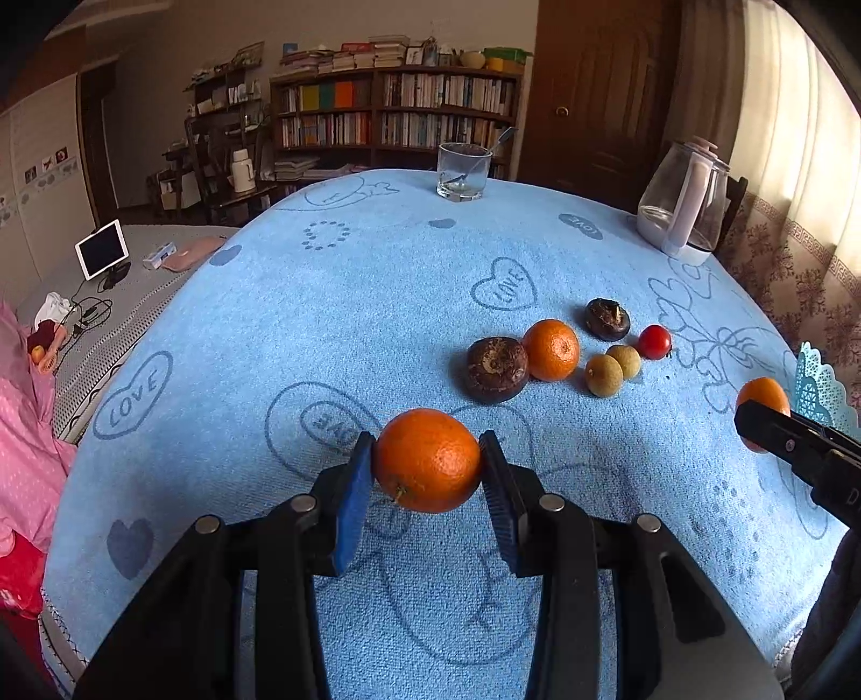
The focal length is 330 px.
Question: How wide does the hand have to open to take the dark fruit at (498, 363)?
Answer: around 3.6 centimeters

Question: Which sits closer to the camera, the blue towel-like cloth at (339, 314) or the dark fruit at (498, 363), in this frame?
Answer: the dark fruit

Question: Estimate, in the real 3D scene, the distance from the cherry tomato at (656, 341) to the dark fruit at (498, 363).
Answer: around 14.8 centimeters

